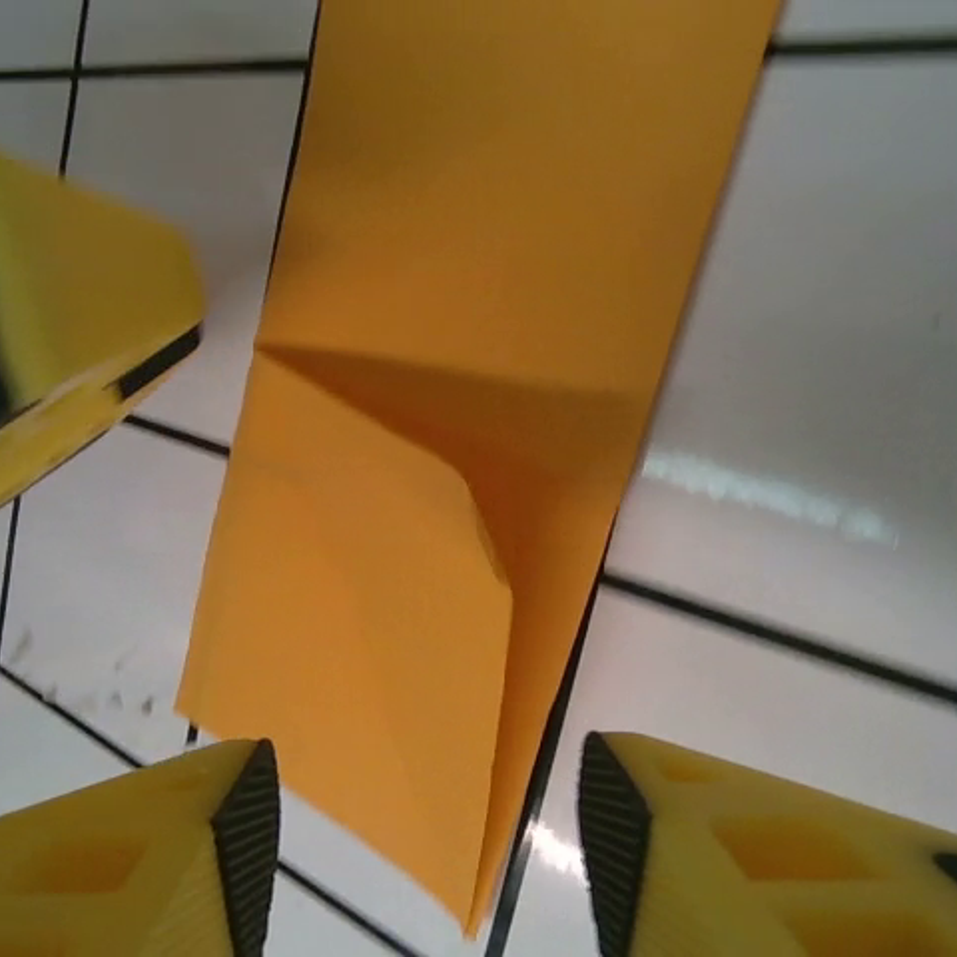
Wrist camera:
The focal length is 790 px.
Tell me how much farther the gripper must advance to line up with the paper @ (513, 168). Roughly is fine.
11 cm
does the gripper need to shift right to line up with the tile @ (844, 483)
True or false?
true
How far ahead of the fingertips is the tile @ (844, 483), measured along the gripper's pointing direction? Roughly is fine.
5 cm
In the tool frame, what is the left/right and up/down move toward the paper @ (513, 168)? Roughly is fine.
2 cm right, 6 cm up
